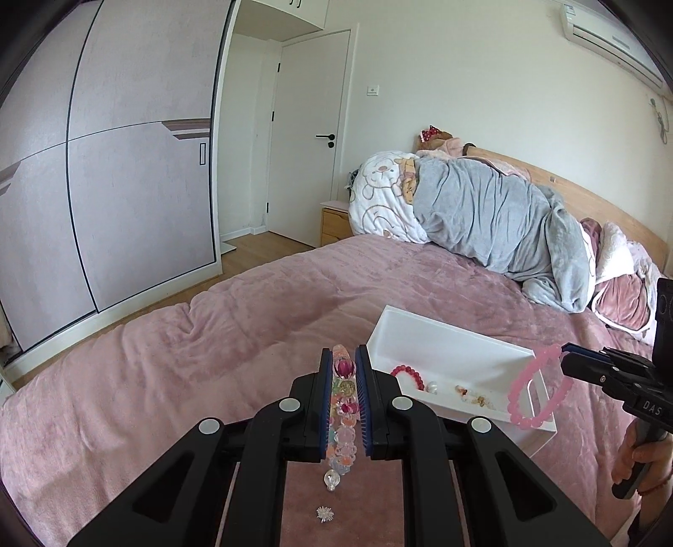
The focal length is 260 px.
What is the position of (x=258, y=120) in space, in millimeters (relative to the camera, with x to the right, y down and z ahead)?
(-771, -1621, 1989)

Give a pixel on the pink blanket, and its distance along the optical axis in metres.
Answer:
(189, 357), 0.363 metres

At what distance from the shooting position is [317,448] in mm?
65

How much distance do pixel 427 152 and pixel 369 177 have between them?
421 mm

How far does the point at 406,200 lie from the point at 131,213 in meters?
1.40

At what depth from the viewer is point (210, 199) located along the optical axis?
1.45 meters

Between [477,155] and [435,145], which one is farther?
[435,145]

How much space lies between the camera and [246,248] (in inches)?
88.16

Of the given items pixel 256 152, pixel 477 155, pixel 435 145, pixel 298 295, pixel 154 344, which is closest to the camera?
pixel 154 344

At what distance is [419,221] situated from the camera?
97.0 cm

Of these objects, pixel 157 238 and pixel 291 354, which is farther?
pixel 157 238

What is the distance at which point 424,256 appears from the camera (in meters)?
0.93

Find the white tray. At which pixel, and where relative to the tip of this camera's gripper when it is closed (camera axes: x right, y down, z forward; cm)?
(441, 336), offset (17.1, 4.3, 27.4)

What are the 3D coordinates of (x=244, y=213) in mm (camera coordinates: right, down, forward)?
(-952, -768, 2401)

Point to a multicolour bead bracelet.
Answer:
[343, 414]

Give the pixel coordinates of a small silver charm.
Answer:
(325, 514)

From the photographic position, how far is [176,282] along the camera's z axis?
57.37 inches

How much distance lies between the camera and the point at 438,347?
0.41 meters

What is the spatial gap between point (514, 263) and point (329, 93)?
184.3 cm

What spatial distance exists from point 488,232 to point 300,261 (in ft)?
2.39

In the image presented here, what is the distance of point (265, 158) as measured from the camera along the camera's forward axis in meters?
2.25
